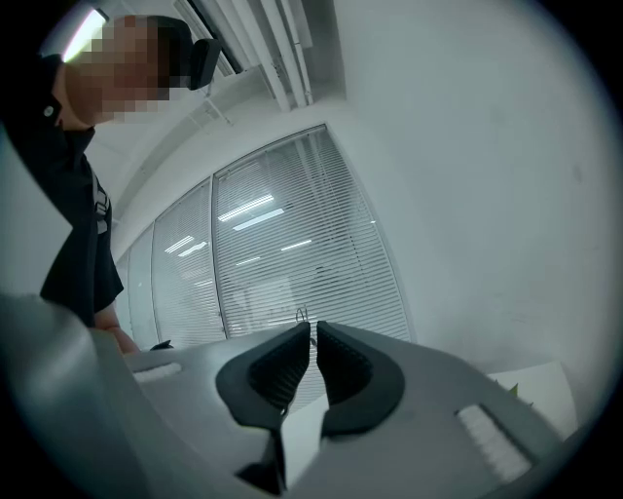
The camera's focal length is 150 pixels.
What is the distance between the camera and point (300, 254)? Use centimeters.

81.7

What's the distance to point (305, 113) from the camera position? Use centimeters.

106.4

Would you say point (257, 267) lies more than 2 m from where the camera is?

no

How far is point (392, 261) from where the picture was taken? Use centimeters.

67.3

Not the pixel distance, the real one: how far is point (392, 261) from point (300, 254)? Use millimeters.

488

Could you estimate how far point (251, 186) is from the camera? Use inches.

41.0

